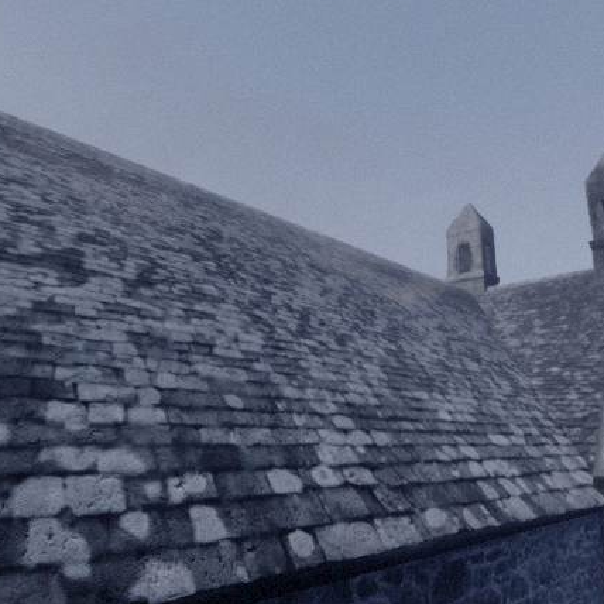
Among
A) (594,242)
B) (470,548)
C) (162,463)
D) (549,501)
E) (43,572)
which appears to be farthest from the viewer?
(594,242)

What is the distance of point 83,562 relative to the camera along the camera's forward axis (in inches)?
122

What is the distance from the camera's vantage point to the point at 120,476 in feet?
12.2

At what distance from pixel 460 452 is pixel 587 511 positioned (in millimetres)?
2608

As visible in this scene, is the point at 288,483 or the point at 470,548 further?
the point at 470,548

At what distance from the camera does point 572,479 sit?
25.5 ft

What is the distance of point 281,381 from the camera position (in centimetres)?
582

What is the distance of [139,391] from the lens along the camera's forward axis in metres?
4.51

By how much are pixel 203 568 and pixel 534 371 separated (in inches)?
426

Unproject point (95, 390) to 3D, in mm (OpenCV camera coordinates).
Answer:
(-1786, 739, 4266)

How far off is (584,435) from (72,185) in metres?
11.0

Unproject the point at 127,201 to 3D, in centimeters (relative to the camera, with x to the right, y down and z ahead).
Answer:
(-322, -193, 861)

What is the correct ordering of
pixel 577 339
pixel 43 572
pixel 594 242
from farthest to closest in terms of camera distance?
pixel 594 242 > pixel 577 339 > pixel 43 572

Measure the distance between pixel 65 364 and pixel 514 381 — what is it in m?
9.81

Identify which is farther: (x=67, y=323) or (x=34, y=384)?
(x=67, y=323)

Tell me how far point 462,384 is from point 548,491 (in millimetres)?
2398

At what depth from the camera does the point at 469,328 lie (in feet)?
42.5

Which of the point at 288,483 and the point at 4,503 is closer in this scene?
the point at 4,503

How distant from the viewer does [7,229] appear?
5799 millimetres

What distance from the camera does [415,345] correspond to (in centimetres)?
941

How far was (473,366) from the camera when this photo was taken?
10.2 metres

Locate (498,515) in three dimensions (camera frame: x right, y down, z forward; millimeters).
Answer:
(2452, 2604, 5723)

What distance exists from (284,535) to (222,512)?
550 mm
